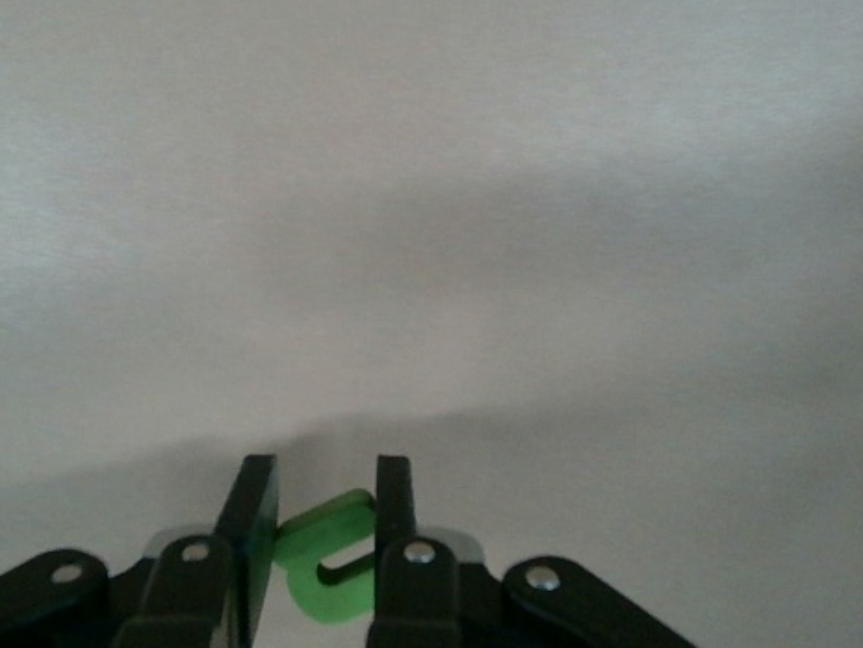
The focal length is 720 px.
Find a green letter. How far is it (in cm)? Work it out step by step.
Pixel: (322, 550)
Edges: (323, 504), (323, 624)
Apparent size = 624 - 504 = 120 px
True size ≈ 2.5 cm
Depth = focal length · true size / apparent size = 720 · 2.5 / 120 = 15.0 cm
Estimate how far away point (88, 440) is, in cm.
18.9
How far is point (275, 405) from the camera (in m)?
0.192
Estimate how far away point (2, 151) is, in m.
0.185
